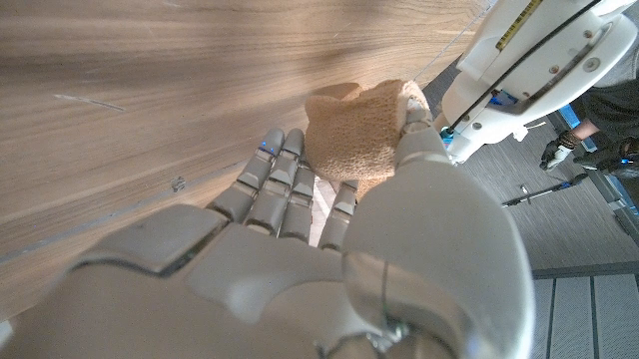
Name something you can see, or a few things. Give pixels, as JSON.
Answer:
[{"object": "tan roll", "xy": [354, 131]}]

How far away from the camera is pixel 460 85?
20.4cm

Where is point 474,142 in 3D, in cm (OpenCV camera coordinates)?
(14.7, -4.1, 21.6)

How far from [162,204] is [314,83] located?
0.29m

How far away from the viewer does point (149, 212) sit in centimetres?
34.9

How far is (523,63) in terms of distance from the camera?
0.559ft

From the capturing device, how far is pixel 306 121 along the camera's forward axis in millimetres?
406

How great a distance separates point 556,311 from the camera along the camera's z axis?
5.025 feet

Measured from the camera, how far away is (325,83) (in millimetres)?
327

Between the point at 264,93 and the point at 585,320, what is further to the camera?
the point at 585,320

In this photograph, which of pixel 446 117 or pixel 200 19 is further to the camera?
pixel 446 117

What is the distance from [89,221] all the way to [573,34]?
495 mm

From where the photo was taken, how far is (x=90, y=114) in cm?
15.8

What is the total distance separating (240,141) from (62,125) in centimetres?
18.1

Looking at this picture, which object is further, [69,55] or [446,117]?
[446,117]

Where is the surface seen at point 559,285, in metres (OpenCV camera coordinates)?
(1.736, 0.671, 1.632)

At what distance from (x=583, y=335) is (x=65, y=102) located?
7.564ft

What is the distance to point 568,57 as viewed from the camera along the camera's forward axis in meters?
0.16
